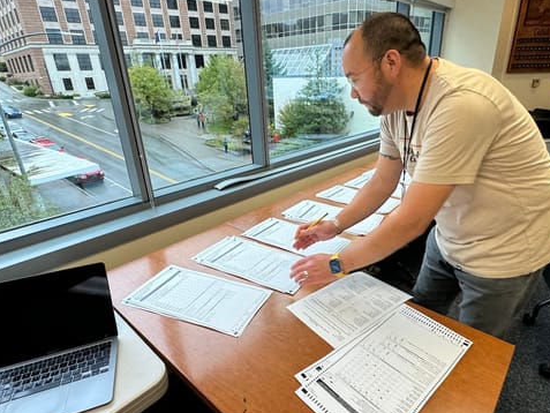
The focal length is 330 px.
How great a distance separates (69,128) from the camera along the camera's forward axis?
148 centimetres

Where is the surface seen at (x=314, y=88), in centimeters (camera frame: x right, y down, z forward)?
(33, -95, 265)

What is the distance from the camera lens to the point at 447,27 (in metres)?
3.59

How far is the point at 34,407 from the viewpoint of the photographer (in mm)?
746

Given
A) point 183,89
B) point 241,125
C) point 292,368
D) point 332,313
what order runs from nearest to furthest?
1. point 292,368
2. point 332,313
3. point 183,89
4. point 241,125

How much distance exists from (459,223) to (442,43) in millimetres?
3541

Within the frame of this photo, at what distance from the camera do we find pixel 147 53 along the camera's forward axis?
159cm

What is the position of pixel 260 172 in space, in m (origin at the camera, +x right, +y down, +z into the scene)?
(-0.09, -0.21, 2.11)

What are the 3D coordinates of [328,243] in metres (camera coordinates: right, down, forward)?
(0.22, 0.16, 1.33)

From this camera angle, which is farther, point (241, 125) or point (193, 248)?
point (241, 125)

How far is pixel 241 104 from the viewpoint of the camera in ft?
6.76

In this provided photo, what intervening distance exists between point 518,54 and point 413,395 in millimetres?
4254

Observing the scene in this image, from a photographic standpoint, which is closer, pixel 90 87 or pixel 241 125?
pixel 90 87

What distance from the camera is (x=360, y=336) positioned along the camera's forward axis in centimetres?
84

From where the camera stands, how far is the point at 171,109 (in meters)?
1.74

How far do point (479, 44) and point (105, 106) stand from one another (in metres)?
3.70

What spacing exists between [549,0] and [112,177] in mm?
4553

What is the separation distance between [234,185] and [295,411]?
4.48ft

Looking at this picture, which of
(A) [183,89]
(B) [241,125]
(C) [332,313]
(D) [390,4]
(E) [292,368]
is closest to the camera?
(E) [292,368]

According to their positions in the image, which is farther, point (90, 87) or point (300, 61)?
point (300, 61)

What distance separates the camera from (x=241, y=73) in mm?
1997

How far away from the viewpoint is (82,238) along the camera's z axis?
4.58ft

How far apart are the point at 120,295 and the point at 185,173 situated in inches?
35.4
